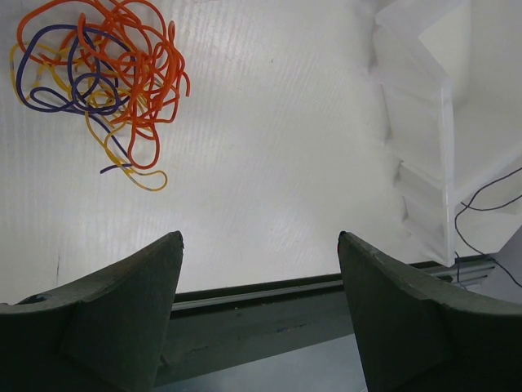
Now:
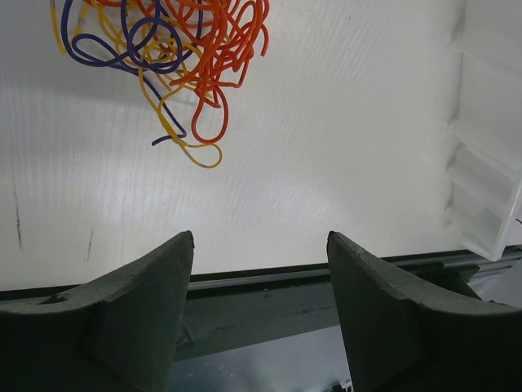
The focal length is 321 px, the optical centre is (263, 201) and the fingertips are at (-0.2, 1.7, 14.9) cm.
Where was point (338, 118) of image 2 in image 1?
[279, 143]
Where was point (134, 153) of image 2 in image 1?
[93, 184]
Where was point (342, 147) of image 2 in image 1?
[287, 169]
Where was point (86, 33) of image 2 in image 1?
[42, 87]
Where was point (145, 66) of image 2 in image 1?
[90, 110]
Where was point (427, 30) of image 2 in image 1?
[345, 67]
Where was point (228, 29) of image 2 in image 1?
[156, 78]
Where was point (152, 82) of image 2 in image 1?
[101, 122]
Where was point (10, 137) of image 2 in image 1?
out of view
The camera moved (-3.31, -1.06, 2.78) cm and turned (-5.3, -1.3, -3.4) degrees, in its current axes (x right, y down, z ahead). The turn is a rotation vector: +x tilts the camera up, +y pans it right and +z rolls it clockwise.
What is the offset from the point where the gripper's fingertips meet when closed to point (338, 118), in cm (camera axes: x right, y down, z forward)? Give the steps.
Match in image 1: (279, 143)
Lens distortion: small
With the camera's turn undone = (279, 143) rotated by (5.3, 1.3, 3.4) degrees = (291, 113)
Disparity in x = 291 - 338 = -47 px
Pixels from centre = 291 - 263 = 28 px
Depth = (focal length · move right - pixels from centre · move ahead) / disparity = (321 · (-3.31) - 28 · 2.78) / (-47) = (-1062.51 - 77.84) / (-47) = -1140.35 / (-47) = 24.3 cm
Right of the camera = (x - centre x) · depth / focal length = (338 - 263) · 24.3 / 321 = 5.7 cm
Down from the camera = (y - centre y) · depth / focal length = (118 - 201) · 24.3 / 321 = -6.3 cm
Offset = (right, down, depth) - fingertips = (5.7, -6.3, 24.3) - (-0.2, 1.7, 14.9) = (5.9, -8.0, 9.4) cm
If I closed now, would that point be between the fingertips? no
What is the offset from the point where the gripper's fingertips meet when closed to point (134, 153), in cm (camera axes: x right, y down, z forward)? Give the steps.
Match in image 1: (93, 184)
Lens distortion: small
With the camera's turn undone = (93, 184) rotated by (5.3, 1.3, 3.4) degrees = (103, 145)
Disparity in x = 103 - 134 = -31 px
Pixels from centre = 103 - 263 = -160 px
Depth = (focal length · move right - pixels from centre · move ahead) / disparity = (321 · (-3.31) - (-160) · 2.78) / (-31) = (-1062.51 - (-444.8)) / (-31) = -617.71 / (-31) = 19.9 cm
Right of the camera = (x - centre x) · depth / focal length = (134 - 263) · 19.9 / 321 = -8.0 cm
Down from the camera = (y - centre y) · depth / focal length = (153 - 201) · 19.9 / 321 = -3.0 cm
Offset = (right, down, depth) - fingertips = (-8.0, -3.0, 19.9) - (-0.2, 1.7, 14.9) = (-7.8, -4.7, 5.0) cm
If I closed now, would that point be between the fingertips? no
